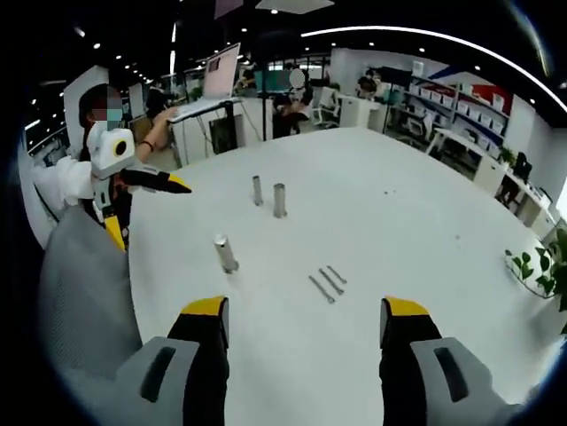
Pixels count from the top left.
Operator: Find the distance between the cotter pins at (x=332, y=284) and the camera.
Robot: Close to 10.0 inches.
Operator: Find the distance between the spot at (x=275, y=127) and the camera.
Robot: Close to 87.1 inches.
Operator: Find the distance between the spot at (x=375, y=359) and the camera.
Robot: Close to 6.5 inches.
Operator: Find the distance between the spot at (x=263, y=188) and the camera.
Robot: Close to 17.1 inches.
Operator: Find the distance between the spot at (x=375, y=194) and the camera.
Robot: Close to 17.1 inches.
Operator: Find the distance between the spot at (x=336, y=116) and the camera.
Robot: Close to 121.7 inches.
